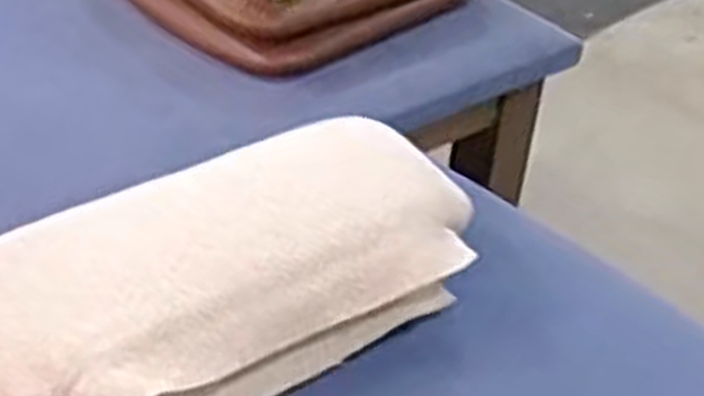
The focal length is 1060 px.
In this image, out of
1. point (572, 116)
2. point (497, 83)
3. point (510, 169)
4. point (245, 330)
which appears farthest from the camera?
point (572, 116)

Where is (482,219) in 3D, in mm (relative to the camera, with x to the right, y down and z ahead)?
(128, 21, 1057)

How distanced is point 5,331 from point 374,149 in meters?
0.368

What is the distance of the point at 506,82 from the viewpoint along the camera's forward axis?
135.9cm

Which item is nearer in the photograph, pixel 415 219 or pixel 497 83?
pixel 415 219

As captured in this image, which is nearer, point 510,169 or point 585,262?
point 585,262

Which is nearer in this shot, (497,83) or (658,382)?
(658,382)

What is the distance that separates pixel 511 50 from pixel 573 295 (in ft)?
1.501

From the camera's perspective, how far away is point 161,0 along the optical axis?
52.96 inches

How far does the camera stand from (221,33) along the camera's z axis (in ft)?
4.167

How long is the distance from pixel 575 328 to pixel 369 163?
9.35 inches

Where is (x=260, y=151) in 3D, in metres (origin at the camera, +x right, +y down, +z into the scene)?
(-0.087, -0.045, 1.007)

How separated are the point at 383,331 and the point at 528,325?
136 millimetres

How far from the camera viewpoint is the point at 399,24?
133.8 cm

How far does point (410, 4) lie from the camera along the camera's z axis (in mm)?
1338

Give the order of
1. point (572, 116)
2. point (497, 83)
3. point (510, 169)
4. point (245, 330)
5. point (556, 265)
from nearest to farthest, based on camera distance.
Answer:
1. point (245, 330)
2. point (556, 265)
3. point (497, 83)
4. point (510, 169)
5. point (572, 116)

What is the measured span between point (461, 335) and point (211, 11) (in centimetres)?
54.6

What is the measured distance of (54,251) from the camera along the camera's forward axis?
87.2cm

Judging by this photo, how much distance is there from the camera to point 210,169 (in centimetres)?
98.2

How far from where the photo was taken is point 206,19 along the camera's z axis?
50.64 inches

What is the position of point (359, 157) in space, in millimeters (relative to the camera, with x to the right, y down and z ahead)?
(7, -37, 972)

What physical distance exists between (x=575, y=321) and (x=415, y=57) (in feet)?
1.534

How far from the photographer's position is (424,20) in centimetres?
137.0
